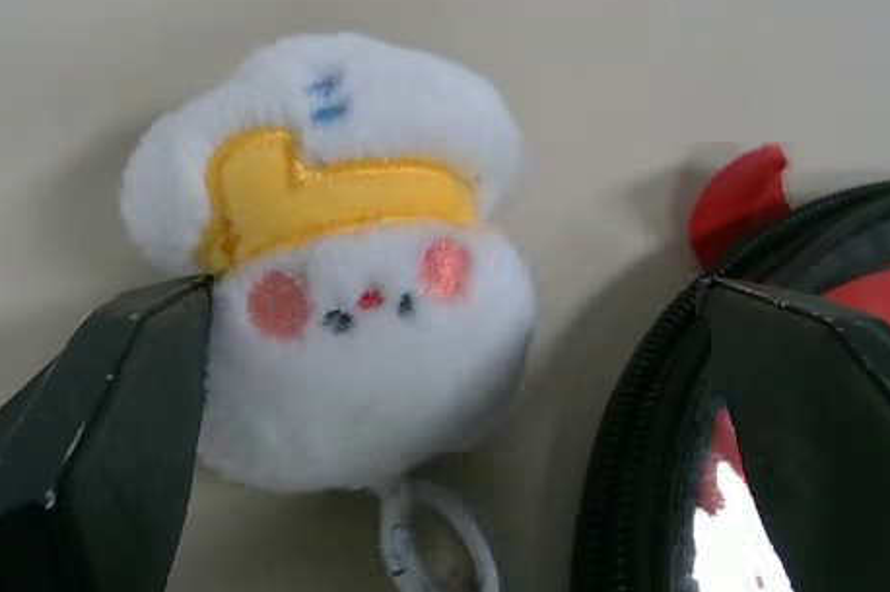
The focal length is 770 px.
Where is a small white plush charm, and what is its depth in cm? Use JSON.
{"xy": [333, 181], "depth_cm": 10.4}
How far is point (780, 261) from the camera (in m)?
0.13
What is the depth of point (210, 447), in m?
0.10
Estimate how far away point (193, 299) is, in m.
0.10
